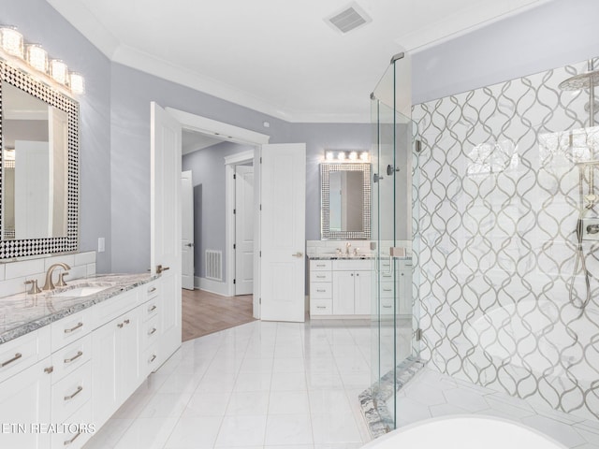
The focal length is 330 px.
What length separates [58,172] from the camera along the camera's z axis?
217cm

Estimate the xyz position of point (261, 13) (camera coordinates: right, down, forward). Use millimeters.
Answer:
(-288, -1606, 2477)

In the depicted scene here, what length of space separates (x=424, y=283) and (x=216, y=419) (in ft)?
5.92

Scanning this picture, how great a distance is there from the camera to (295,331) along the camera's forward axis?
12.6 ft

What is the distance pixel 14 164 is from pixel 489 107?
2896mm

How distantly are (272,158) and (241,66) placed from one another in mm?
1198

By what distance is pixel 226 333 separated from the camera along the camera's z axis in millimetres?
3738

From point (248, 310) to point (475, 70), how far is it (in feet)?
12.8

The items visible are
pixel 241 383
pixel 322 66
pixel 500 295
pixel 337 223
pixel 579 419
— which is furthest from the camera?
pixel 337 223

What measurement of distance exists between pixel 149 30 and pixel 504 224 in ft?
10.1

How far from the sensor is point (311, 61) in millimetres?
3211

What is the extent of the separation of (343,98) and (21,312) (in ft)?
12.7

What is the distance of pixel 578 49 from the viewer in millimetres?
2002

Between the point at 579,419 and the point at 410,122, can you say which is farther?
the point at 410,122

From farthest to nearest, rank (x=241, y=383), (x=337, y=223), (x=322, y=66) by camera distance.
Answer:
(x=337, y=223) > (x=322, y=66) > (x=241, y=383)

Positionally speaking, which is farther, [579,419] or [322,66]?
[322,66]

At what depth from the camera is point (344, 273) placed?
13.9 ft

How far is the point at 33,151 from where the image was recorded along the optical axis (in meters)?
1.96

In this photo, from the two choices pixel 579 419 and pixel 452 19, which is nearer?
pixel 579 419

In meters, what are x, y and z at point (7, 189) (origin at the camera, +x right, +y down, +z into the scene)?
(-1.59, -0.19, 1.77)

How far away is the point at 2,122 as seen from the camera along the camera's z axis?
1.74 m

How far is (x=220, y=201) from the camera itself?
5.73 meters

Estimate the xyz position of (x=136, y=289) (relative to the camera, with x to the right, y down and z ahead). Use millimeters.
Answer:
(-1095, 436, 2182)
